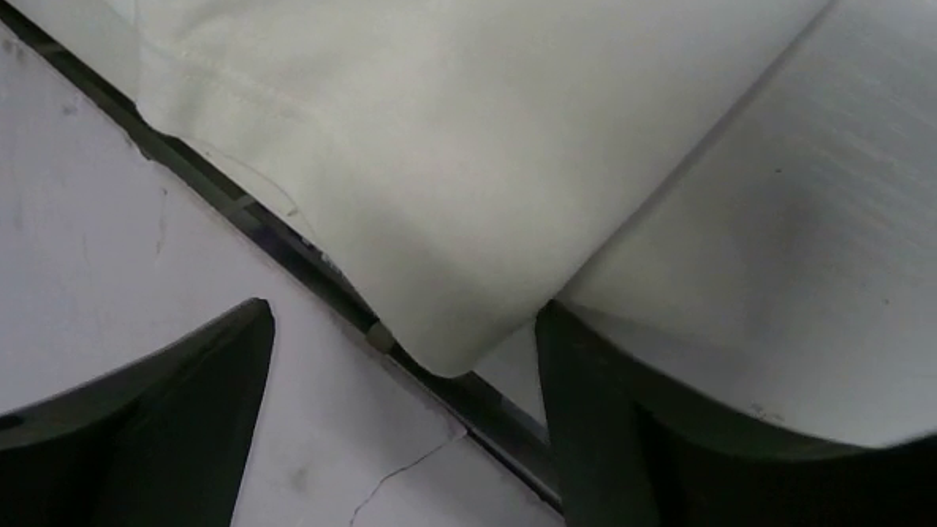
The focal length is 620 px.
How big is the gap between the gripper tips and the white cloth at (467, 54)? 61 millimeters
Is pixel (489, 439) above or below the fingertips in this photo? below
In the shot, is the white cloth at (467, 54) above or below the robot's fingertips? above
